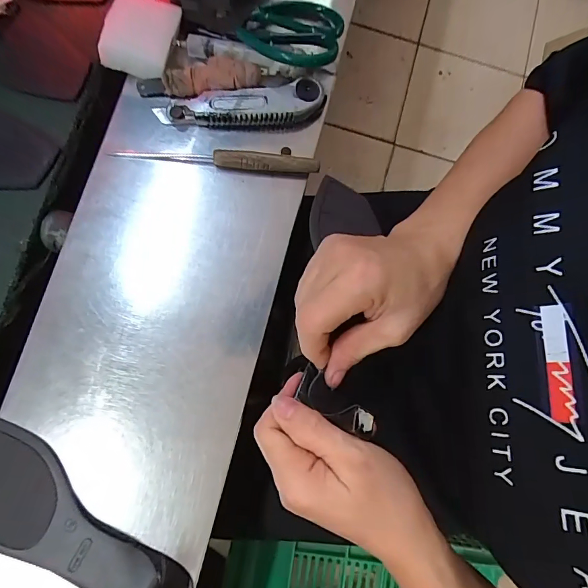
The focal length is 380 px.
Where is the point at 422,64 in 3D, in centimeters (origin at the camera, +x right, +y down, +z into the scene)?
(44.4, -79.7, 132.0)

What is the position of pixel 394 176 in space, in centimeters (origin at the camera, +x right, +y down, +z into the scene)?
(33.6, -39.2, 127.3)

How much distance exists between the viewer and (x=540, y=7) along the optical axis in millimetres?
1399

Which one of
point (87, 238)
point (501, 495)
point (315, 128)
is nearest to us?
point (501, 495)

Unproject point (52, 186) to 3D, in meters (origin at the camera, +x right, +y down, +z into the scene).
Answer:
(-0.242, -0.108, 0.381)

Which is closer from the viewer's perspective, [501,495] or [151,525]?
[501,495]

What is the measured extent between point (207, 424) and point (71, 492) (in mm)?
118

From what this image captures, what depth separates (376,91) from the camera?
4.903 feet

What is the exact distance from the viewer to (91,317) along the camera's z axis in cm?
34.0

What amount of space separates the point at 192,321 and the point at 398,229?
0.649ft

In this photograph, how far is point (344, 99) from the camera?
4.208ft

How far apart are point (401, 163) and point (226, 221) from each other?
1.062 metres

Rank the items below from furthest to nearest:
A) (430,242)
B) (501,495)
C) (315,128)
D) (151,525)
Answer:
1. (315,128)
2. (151,525)
3. (430,242)
4. (501,495)

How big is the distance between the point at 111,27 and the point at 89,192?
0.156 meters

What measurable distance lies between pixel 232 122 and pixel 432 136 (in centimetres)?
109.2

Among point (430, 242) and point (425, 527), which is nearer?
point (425, 527)

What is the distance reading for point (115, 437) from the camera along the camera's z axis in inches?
12.80

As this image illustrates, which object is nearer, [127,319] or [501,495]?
[501,495]

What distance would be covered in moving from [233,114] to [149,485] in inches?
13.54

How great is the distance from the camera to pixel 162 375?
0.339 metres

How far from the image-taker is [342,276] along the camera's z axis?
0.223 m

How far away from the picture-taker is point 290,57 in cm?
35.9

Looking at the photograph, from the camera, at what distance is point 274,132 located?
39.4cm
